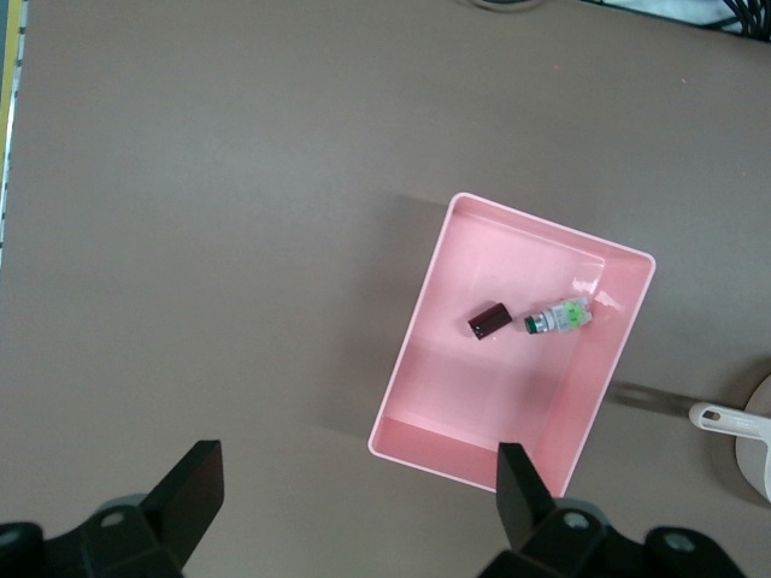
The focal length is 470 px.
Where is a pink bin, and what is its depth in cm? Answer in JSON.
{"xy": [464, 394], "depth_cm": 64.2}
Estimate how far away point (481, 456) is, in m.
0.624
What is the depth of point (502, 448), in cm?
14.3
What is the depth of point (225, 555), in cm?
67.7
